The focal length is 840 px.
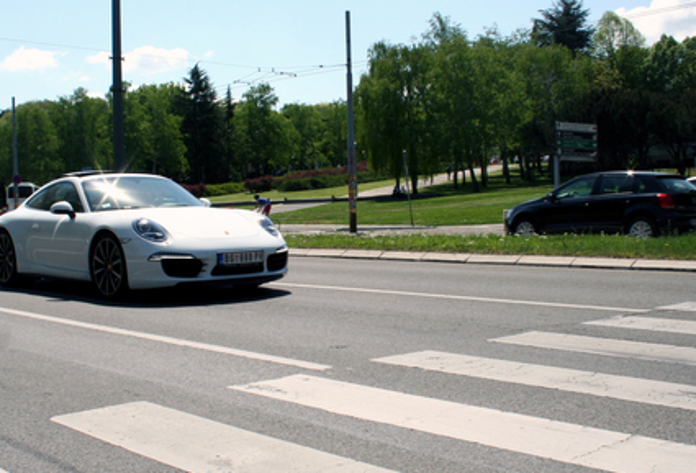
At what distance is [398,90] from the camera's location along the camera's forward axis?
205 ft

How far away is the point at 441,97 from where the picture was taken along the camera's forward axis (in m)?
63.8

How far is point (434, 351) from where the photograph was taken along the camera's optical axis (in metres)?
6.41

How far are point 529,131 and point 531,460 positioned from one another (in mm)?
76205

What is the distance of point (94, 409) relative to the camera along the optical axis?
480 centimetres

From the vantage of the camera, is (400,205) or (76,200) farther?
(400,205)

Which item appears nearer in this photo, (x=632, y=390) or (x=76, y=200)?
(x=632, y=390)

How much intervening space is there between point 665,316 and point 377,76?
185ft

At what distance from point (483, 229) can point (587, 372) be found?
23133 mm

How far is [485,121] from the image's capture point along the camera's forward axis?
219 feet

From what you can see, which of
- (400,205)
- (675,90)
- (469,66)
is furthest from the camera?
(675,90)

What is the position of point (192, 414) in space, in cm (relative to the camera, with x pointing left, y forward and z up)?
(87, 464, -100)

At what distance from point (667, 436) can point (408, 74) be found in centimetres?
6032

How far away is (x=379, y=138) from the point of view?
6222cm

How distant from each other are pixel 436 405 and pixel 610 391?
3.53 ft

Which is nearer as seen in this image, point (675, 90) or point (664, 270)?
point (664, 270)

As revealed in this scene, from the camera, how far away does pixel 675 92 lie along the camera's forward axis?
79.1 meters

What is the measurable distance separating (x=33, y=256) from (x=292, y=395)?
7.29m

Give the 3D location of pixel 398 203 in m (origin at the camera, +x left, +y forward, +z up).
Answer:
(-3.45, 58.15, 2.25)

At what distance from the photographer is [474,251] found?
15143mm

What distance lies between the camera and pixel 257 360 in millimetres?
6136

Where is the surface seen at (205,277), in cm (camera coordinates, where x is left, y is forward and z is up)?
(160, 938, -46)

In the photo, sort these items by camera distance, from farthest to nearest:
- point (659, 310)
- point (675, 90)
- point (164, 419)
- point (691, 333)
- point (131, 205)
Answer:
1. point (675, 90)
2. point (131, 205)
3. point (659, 310)
4. point (691, 333)
5. point (164, 419)
